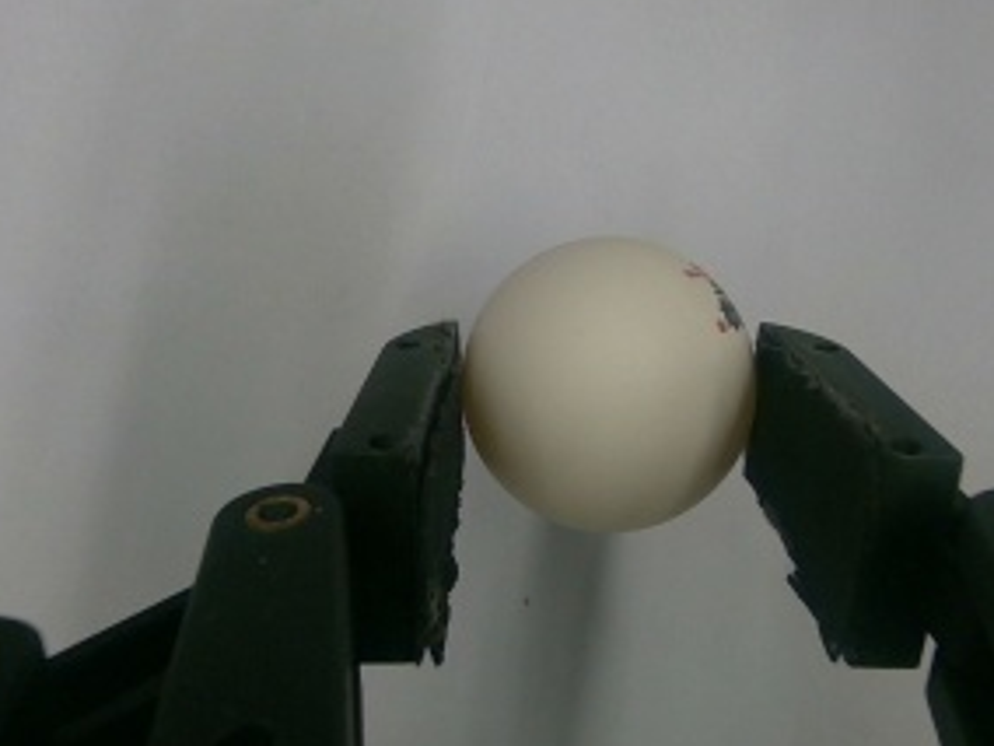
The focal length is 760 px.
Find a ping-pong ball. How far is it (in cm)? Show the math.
Pixel: (607, 380)
Endpoints: (609, 239), (609, 530)
Size in the image = 530 − 239 = 291 px
Physical size ≈ 3.3 cm
Distance from the camera = focal length × physical size / size in the image = 760 × 3.3 / 291 = 8.6 cm
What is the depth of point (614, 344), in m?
0.080
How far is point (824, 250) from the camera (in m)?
0.162
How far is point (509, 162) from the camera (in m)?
0.167
